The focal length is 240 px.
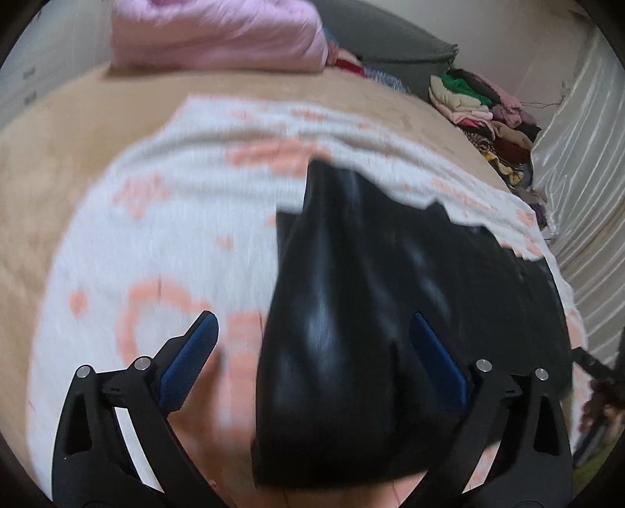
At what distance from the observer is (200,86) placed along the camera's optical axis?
42.2cm

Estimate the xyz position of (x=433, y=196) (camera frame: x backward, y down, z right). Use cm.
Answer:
(-35.0, -8.7, 19.5)

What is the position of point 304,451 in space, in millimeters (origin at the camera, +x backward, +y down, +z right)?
(-91, 103, -4)

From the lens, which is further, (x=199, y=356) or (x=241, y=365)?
(x=241, y=365)

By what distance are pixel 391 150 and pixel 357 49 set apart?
151.5 cm

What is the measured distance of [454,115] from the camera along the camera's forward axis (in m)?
1.190

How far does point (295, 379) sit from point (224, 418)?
52 mm

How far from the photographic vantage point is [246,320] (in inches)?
6.02

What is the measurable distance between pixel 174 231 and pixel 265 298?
0.094 m

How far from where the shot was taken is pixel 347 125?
1.265 ft

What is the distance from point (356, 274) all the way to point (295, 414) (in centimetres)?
10.3

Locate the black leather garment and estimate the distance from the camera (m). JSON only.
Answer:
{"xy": [352, 313], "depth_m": 0.150}

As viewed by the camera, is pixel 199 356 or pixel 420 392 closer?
pixel 199 356

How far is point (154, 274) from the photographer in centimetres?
14.8

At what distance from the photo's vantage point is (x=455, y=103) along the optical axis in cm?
115.6

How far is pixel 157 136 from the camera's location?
235mm

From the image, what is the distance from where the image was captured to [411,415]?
113 millimetres

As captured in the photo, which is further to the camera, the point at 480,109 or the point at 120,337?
the point at 480,109
